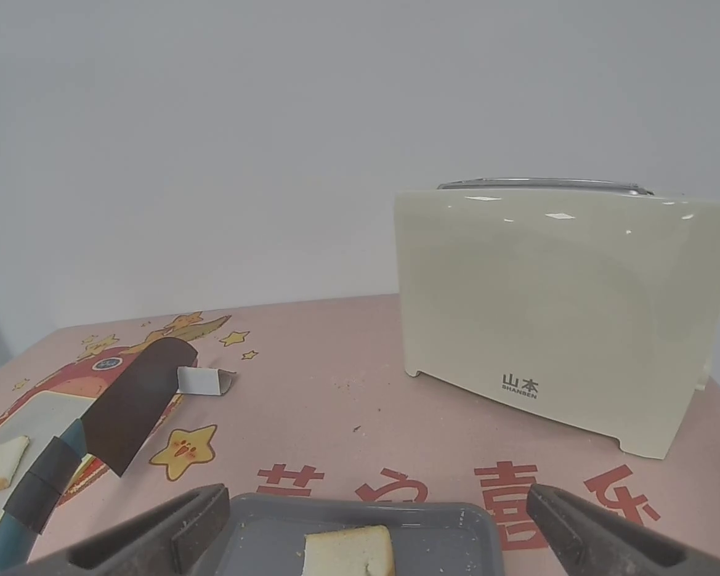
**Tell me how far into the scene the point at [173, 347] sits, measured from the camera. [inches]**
10.4 inches.

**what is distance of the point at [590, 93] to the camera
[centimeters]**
33.5 centimeters.

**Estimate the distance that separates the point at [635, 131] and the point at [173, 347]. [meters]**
0.603 meters.

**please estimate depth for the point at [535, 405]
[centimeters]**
20.1 centimeters.

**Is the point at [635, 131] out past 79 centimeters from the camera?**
No.

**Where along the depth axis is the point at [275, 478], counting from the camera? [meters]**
0.186 meters.

